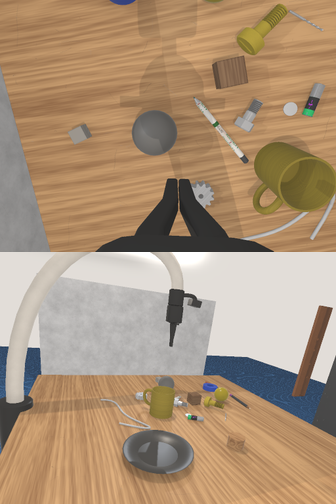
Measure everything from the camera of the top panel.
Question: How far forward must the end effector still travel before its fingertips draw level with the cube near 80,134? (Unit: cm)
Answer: 17.2 cm.

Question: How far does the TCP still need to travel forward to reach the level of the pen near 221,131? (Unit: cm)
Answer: 18.6 cm.

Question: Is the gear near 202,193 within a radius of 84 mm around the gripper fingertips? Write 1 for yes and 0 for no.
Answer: 0

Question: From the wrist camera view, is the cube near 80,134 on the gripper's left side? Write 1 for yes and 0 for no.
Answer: 1

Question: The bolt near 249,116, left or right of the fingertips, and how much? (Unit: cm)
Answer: 11.1 cm to the right.

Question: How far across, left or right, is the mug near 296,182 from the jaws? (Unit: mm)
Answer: 193 mm to the right.

